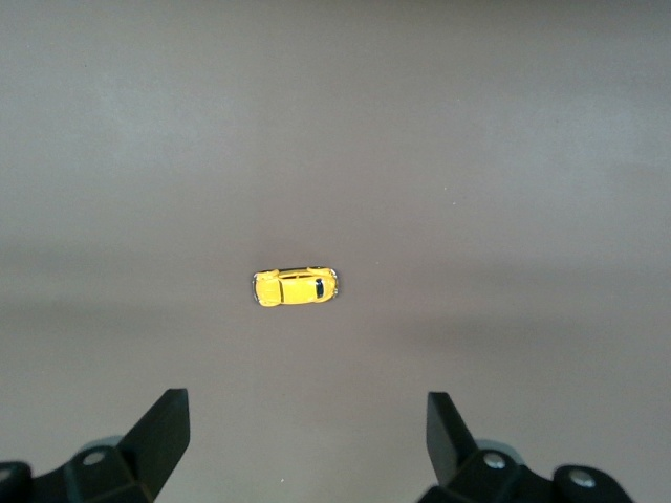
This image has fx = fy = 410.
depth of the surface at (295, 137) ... 0.514 meters
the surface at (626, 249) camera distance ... 0.543 meters
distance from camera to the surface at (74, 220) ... 0.533 meters
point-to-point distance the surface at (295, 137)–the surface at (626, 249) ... 0.467 meters
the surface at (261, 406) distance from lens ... 0.586 meters
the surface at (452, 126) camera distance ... 0.512 meters
